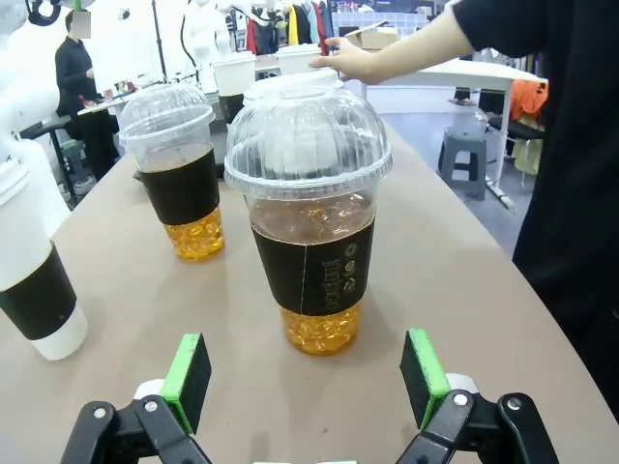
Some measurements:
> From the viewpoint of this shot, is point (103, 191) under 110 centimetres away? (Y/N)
Y
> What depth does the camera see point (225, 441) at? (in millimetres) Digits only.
194
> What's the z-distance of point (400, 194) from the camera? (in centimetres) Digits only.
44.2
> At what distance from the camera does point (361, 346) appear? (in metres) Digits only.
0.253
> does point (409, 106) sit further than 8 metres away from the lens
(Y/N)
N
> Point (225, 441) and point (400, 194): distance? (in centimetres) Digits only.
35.5
